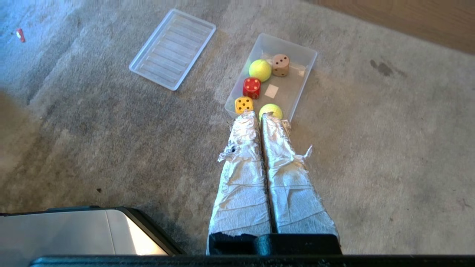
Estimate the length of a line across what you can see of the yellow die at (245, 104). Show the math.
Real size ≈ 5.2 cm
Opposite edges: (235, 106), (253, 103)
Size in pixels = sqrt((253 - 235)^2 + (106 - 103)^2) = 18 px
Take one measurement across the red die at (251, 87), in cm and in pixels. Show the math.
Real size ≈ 5.8 cm
Opposite edges: (250, 97), (253, 77)
Size in pixels = sqrt((253 - 250)^2 + (97 - 77)^2) = 20 px
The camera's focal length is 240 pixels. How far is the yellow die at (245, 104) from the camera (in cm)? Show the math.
Distance = focal length * real size / size in pixels = 240 * 5.2 / 18 = 69.3 cm
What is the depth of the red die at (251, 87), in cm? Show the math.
Distance = focal length * real size / size in pixels = 240 * 5.8 / 20 = 69.6 cm
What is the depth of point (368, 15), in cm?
81.8
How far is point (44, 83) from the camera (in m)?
0.794
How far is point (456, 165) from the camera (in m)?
0.667
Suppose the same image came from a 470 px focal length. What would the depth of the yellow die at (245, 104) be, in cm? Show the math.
Distance = focal length * real size / size in pixels = 470 * 5.2 / 18 = 135.8 cm
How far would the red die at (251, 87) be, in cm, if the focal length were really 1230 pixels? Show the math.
Distance = focal length * real size / size in pixels = 1230 * 5.8 / 20 = 356.7 cm
